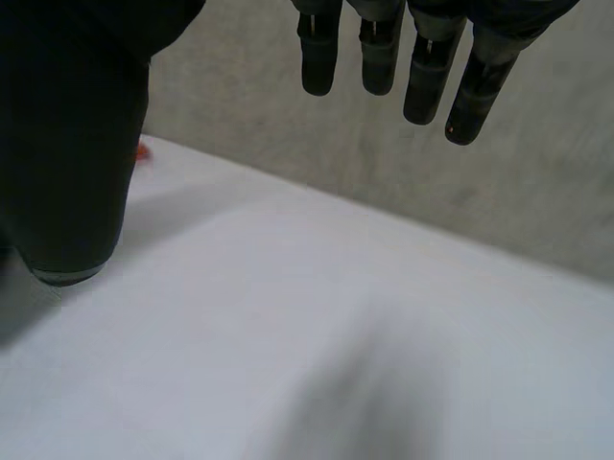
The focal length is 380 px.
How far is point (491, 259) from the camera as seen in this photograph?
1.941ft

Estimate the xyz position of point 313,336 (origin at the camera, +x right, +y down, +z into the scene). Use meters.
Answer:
(0.009, 0.105, 0.362)

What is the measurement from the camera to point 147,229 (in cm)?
49.5

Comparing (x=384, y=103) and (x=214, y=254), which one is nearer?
(x=214, y=254)

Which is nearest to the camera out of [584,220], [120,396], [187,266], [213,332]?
[120,396]

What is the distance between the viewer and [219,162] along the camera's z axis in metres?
0.83

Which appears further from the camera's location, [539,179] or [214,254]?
[539,179]

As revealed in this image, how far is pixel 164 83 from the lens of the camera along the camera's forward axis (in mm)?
875

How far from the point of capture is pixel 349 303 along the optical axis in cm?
42.0

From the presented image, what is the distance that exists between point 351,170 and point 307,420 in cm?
51.2

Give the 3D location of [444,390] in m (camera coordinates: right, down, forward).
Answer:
(0.122, 0.142, 0.326)

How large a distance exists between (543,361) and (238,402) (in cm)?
30.8

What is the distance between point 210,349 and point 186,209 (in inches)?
11.50

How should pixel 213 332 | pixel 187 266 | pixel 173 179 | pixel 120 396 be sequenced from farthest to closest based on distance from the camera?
1. pixel 173 179
2. pixel 187 266
3. pixel 213 332
4. pixel 120 396

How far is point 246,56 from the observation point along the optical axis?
2.456 ft

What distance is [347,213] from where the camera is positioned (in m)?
0.67

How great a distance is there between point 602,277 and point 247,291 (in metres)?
0.54

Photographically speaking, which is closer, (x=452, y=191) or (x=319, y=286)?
(x=319, y=286)

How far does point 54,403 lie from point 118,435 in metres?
0.06

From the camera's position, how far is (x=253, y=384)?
0.30 meters

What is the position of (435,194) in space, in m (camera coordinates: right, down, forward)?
(0.228, -0.057, 0.655)

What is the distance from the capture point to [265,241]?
0.52 m

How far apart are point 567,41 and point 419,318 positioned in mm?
429
